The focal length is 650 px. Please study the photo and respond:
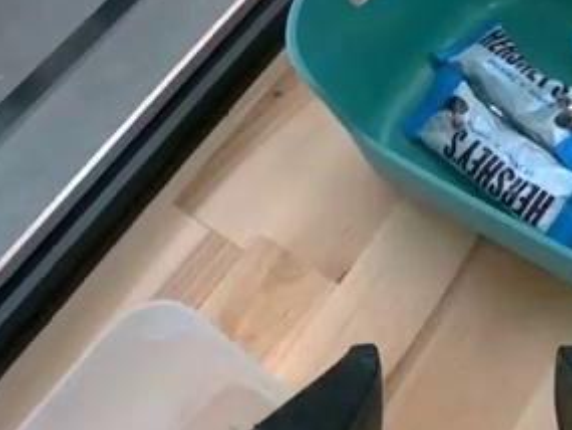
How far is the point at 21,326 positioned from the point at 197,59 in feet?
0.45

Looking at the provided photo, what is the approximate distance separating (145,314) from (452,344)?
4.36 inches

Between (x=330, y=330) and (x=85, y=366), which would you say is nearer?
(x=85, y=366)

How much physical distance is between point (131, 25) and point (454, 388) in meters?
1.51

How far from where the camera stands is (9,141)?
1534mm

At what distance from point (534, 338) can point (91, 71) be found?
1.48m

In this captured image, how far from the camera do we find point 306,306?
0.26 metres

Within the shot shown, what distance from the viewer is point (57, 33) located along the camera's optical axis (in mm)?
1653

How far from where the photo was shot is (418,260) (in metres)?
0.26

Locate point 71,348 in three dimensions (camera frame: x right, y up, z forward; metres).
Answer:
(-0.086, -0.055, 0.284)

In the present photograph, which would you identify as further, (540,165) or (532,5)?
(532,5)

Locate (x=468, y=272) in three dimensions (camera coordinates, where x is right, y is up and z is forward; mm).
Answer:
(72, -22, 249)

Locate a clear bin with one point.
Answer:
(145,416)

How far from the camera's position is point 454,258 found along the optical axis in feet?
0.83

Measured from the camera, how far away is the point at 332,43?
245mm

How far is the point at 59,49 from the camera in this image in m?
1.63

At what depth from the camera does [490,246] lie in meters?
0.25

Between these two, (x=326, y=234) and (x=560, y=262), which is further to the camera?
(x=326, y=234)
